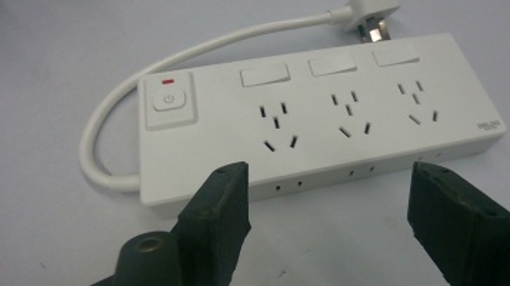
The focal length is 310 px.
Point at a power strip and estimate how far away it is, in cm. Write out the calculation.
Location: (329, 115)
Edge pixels: (140, 148), (488, 95)
Size in the image = sqrt((488 - 140)**2 + (148 - 95)**2) = 352 px
True size ~ 21.0 cm
Distance = focal length * true size / size in the image = 310 * 21.0 / 352 = 18.5 cm
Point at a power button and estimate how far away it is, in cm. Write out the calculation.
Location: (169, 97)
Edge pixels: (153, 100), (185, 100)
Size in the image = 185 - 153 = 32 px
True size ~ 1.8 cm
Distance = focal length * true size / size in the image = 310 * 1.8 / 32 = 17.4 cm
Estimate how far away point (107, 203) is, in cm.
17.8
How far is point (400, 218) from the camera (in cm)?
18.3
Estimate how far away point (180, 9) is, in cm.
25.0
